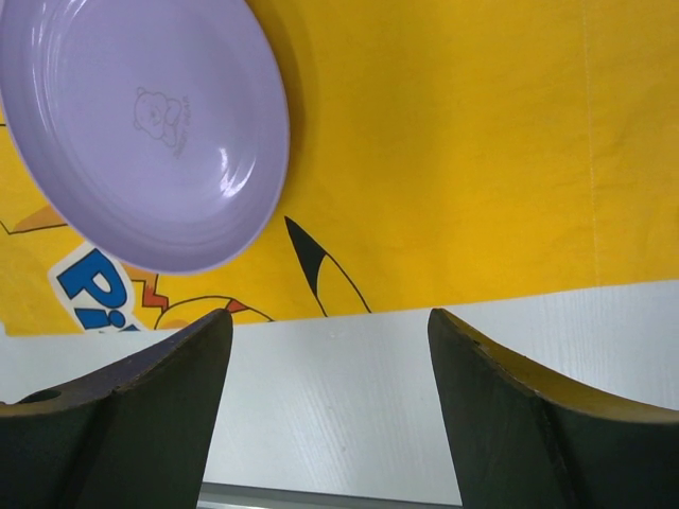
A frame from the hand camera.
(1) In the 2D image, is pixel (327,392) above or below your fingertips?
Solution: below
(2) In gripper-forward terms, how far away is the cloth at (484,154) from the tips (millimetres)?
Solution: 109
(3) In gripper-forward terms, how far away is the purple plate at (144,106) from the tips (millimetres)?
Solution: 165
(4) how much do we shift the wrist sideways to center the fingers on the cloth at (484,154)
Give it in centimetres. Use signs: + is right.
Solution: +8
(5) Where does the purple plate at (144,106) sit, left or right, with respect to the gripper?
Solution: left
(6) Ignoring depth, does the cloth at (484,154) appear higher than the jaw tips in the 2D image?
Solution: yes
